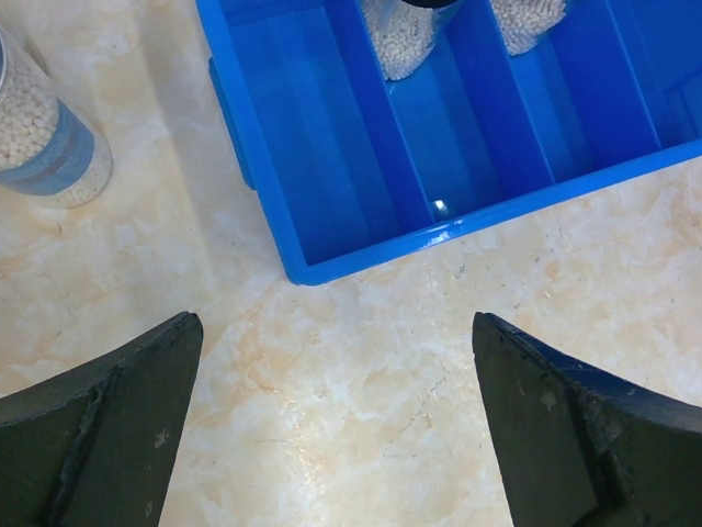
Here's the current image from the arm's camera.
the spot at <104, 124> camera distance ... 12.1 inches
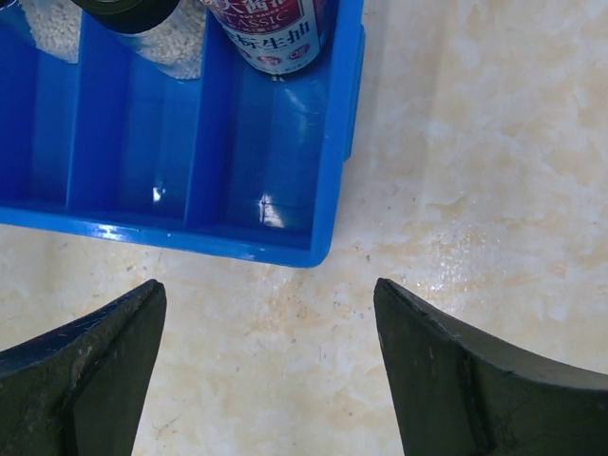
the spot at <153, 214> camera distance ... 12.4 inches
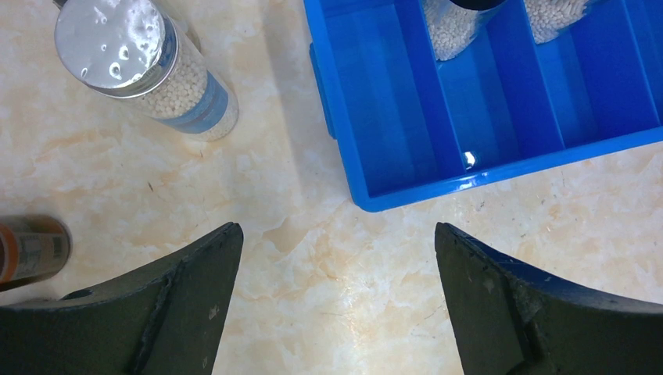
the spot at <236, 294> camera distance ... 12.3 inches
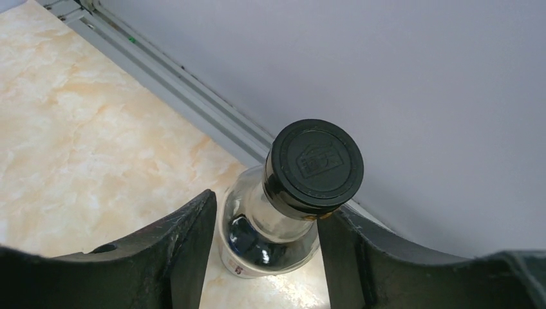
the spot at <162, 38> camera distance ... 16.4 inches
